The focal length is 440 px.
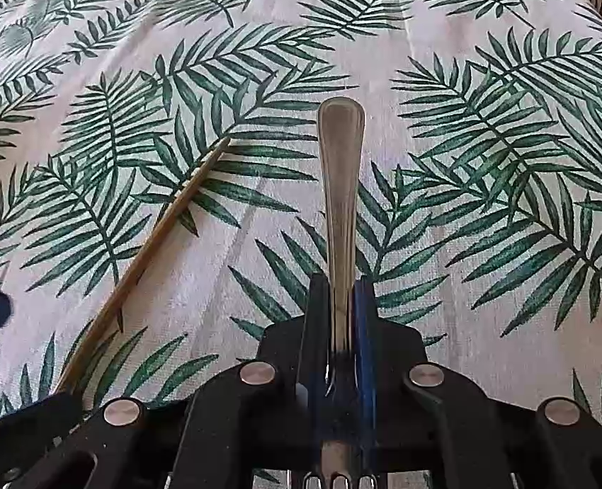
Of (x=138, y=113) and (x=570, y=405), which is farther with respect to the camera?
(x=138, y=113)

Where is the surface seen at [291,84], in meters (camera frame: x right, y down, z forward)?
(-0.006, -0.085, 0.224)

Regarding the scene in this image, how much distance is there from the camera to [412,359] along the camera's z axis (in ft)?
0.296

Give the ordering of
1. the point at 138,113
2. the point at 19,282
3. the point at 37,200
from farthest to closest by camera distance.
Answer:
the point at 138,113 > the point at 37,200 > the point at 19,282

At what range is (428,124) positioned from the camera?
196 mm

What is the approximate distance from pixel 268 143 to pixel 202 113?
46 millimetres

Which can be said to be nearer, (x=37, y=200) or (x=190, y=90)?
(x=37, y=200)

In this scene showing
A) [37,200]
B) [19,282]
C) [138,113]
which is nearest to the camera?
[19,282]

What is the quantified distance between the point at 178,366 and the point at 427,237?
0.107 meters

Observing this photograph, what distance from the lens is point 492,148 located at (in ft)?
0.597

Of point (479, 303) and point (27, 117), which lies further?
point (27, 117)

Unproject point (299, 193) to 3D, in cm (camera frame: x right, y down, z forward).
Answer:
(-0.1, -2.2, 18.5)

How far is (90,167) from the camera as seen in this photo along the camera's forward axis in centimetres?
21.4

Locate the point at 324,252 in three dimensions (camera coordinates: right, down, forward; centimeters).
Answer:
(0.9, 0.3, 16.9)

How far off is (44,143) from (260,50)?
0.148 m

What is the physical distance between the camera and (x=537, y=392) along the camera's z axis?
5.02 inches

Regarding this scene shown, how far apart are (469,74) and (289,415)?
0.204 meters

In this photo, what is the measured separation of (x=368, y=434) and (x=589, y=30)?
0.973 ft

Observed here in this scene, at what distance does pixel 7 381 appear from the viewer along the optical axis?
0.508 ft

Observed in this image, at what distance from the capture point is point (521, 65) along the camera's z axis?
210 mm

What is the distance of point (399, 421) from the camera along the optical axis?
2.95 inches

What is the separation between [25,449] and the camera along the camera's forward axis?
0.104m

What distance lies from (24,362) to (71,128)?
0.145 meters
